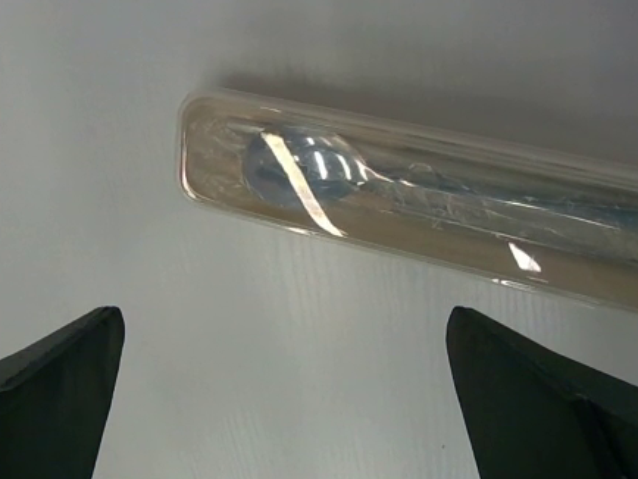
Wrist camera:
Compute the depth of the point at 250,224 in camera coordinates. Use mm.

About 267 mm.

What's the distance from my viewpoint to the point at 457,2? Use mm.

208 mm or so.

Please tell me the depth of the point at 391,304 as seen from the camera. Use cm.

That's 25.9 cm.

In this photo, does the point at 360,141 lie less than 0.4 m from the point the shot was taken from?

yes

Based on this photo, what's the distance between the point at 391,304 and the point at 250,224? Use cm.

approx 7.4 cm

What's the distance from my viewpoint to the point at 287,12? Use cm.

Approximately 22.7 cm.

